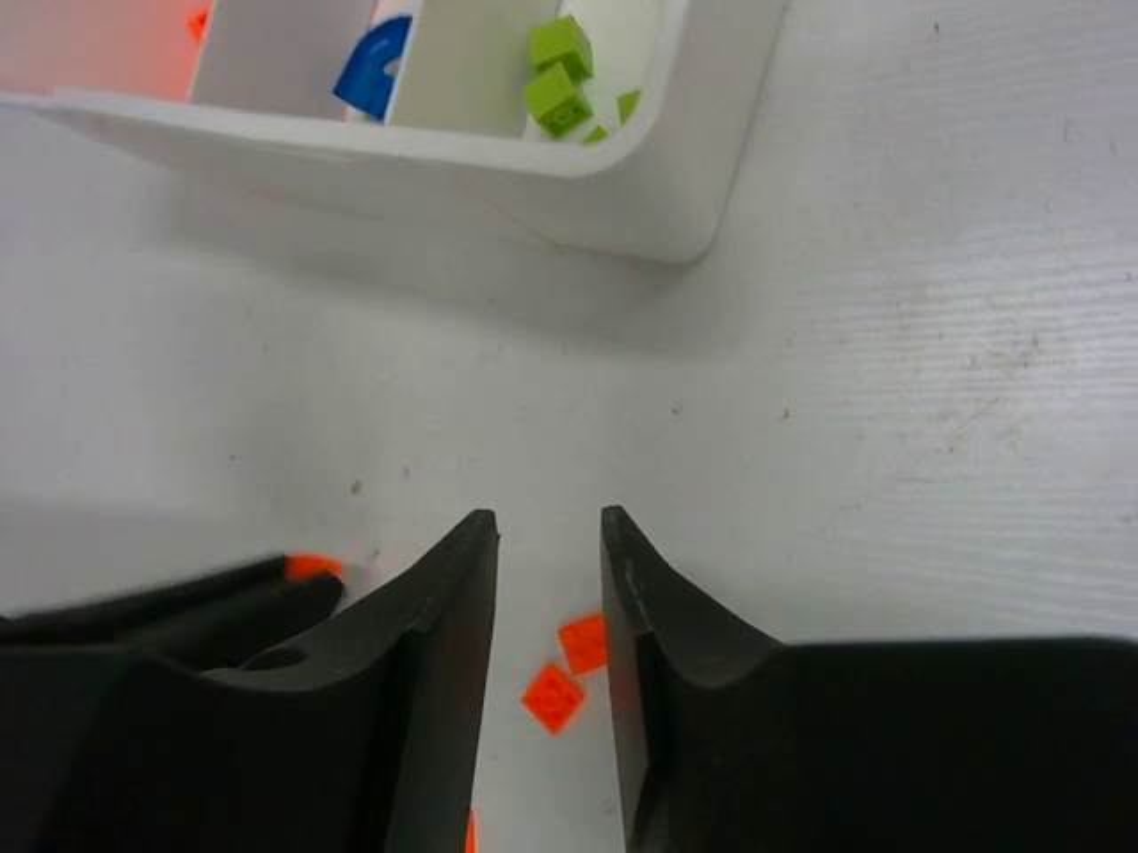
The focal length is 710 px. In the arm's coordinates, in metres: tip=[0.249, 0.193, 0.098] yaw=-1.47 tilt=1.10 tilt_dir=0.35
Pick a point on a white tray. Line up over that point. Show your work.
White tray: pixel (532, 180)
Where the gripper would land: (665, 529)
Offset right in the picture ≈ 0.004 m
Offset up in the picture ≈ 0.071 m
Picture right, in the arm's axes = (cos(yaw), sin(yaw)) = (cos(-1.47), sin(-1.47)) = (0.101, -0.995)
Picture up, in the arm's axes = (-sin(yaw), cos(yaw)) = (0.995, 0.101)
Move = offset right × picture right + offset up × picture up = 0.004 × (0.101, -0.995) + 0.071 × (0.995, 0.101) = (0.071, 0.003) m
Goal = tip + move = (0.249, 0.193) + (0.071, 0.003) = (0.320, 0.196) m
Distance to move = √(0.071² + 0.003²) = 0.071 m
Lined up before moving (within 0.02 m)? 0.071 ≥ 0.02, so no
